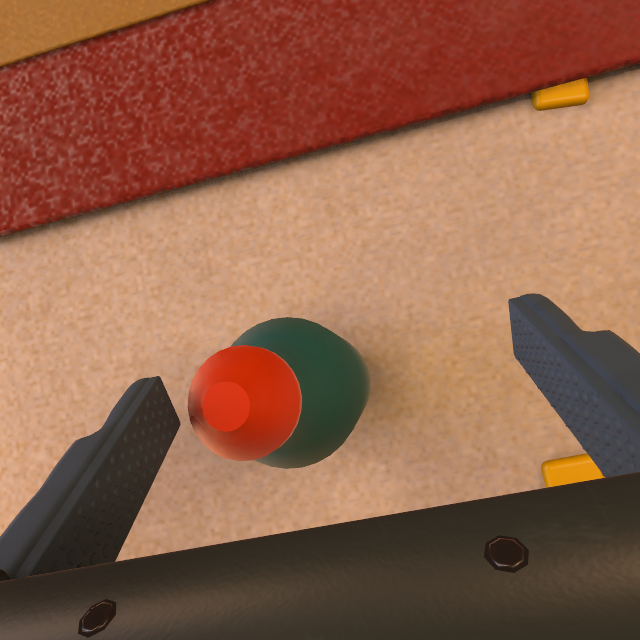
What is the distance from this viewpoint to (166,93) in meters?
0.373

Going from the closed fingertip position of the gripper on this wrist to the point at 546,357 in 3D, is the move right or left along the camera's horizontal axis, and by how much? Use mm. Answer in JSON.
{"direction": "right", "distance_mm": 51}

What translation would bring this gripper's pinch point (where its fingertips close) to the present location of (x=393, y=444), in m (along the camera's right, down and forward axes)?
(0.047, 0.073, 0.182)

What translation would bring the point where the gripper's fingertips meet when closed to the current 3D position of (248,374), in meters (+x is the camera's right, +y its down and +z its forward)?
(-0.025, 0.002, -0.012)

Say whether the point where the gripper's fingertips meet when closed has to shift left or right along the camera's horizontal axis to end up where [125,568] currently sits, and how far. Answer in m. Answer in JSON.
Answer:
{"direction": "left", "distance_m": 0.031}

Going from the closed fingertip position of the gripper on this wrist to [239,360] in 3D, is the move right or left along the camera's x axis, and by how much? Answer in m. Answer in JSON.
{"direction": "left", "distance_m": 0.029}

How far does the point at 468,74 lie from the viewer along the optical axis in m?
0.340

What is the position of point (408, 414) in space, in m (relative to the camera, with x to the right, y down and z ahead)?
(0.062, 0.067, 0.335)

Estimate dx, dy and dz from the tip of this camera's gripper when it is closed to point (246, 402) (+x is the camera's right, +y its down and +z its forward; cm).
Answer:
(-2.5, 0.9, -1.8)

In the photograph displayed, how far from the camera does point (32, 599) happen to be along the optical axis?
6.5cm

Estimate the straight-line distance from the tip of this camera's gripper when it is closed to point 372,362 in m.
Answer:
0.193

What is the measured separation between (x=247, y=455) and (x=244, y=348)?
0.107 ft

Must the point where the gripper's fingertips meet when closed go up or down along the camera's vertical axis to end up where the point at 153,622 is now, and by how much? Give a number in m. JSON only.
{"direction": "down", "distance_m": 0.022}

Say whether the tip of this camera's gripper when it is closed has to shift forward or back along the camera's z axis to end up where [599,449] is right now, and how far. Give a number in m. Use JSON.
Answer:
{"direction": "back", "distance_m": 0.053}

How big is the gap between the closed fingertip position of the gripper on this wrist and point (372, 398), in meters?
0.195

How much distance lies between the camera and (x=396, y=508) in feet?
1.081

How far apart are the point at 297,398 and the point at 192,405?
3.3cm

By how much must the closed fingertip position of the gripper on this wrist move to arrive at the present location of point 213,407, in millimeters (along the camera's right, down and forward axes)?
(-35, 10, -17)

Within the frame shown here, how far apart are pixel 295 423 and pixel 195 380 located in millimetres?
34

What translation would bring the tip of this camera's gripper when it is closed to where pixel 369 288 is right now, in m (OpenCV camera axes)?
(0.032, -0.037, 0.195)
